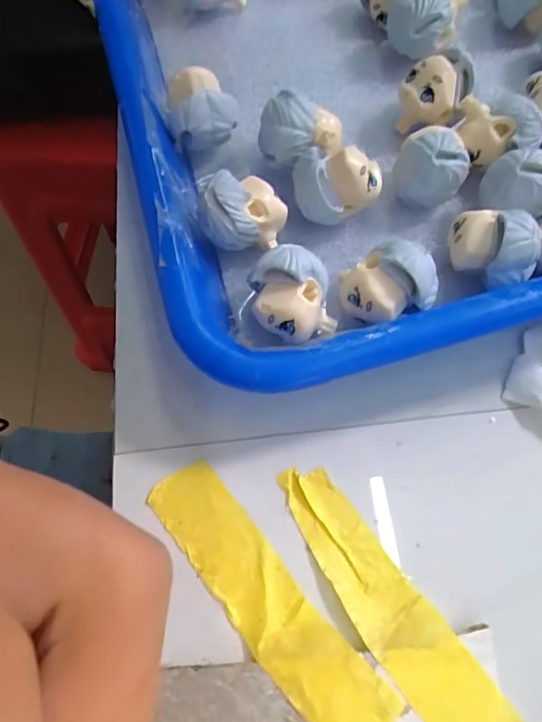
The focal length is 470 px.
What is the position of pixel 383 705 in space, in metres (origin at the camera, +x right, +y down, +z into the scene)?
(0.028, 0.085, 0.113)

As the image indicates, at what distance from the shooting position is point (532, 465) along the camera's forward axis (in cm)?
14.1

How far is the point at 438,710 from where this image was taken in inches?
4.44

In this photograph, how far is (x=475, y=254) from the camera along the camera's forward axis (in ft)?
0.473

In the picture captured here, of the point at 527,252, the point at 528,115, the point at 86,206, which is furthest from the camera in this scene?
the point at 86,206

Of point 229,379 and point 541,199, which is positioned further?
point 541,199

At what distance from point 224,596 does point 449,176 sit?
5.70 inches

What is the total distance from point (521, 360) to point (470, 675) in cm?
9.3

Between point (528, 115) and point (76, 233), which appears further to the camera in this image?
point (76, 233)

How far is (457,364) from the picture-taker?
0.154 metres

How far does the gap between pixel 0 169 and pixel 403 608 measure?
0.664m

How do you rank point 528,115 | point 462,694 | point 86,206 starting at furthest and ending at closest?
point 86,206
point 528,115
point 462,694

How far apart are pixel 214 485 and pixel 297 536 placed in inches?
1.12

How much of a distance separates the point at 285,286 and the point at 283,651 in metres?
0.098

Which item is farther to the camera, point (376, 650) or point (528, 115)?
point (528, 115)

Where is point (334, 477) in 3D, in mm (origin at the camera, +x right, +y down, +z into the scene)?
(19, 35, 141)

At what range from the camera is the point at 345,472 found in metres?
0.142

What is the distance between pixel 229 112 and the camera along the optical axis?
0.163 metres

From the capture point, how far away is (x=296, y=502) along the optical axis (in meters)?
0.137

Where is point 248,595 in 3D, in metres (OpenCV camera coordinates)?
(-0.006, 0.065, 0.128)

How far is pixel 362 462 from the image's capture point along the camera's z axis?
0.468 ft

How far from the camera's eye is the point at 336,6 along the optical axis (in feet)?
0.718

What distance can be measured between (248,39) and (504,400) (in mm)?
180
